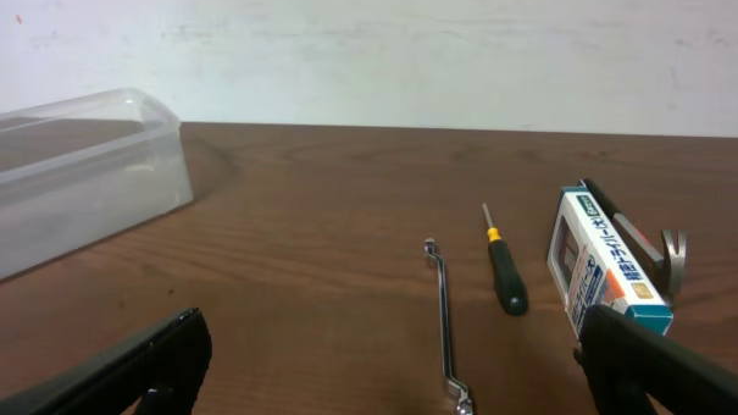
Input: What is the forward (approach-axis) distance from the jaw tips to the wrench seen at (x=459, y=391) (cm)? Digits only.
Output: 10
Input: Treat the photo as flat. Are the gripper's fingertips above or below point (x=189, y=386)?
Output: above
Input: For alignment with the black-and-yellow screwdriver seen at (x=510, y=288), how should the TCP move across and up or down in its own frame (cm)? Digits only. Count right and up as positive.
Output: 9, -12
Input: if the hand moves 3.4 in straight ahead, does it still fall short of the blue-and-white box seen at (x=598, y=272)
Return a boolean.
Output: true
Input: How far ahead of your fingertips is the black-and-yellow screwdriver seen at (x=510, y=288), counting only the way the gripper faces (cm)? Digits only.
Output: 17
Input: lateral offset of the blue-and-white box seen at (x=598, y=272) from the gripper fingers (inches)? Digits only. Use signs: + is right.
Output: 5
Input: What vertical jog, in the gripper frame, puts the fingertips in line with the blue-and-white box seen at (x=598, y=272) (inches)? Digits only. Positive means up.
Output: -3
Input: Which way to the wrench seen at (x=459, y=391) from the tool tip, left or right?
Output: right
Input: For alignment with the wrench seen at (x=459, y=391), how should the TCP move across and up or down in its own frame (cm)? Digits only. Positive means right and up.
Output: 5, -15
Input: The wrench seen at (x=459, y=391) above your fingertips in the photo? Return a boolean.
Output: false
